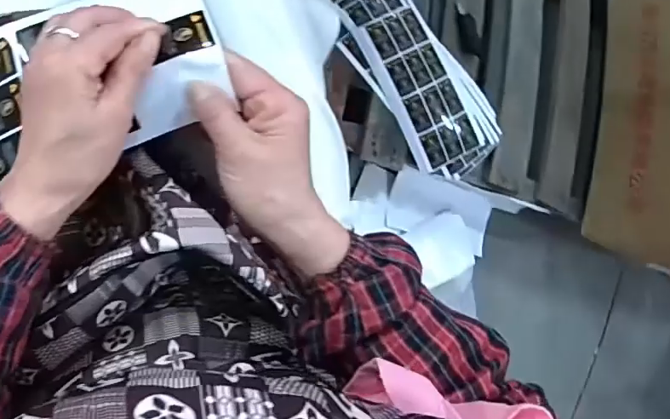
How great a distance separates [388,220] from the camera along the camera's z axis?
0.860m

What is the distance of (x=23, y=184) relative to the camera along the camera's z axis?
0.222m

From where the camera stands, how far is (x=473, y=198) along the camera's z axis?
92.9 centimetres

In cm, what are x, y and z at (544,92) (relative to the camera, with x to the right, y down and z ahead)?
(38.3, -21.8, 87.3)

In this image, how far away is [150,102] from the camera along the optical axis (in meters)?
0.284

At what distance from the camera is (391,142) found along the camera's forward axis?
75.9 cm

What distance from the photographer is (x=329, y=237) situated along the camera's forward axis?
0.968 ft

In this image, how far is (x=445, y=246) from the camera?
89.4 cm

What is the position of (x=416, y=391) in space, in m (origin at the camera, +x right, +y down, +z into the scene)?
(0.041, 0.081, 0.233)

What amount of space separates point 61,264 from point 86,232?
0.029 metres

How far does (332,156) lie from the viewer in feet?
1.293

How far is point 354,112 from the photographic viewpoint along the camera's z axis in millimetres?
737

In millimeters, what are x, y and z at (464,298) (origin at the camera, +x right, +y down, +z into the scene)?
(243, 151, 940)
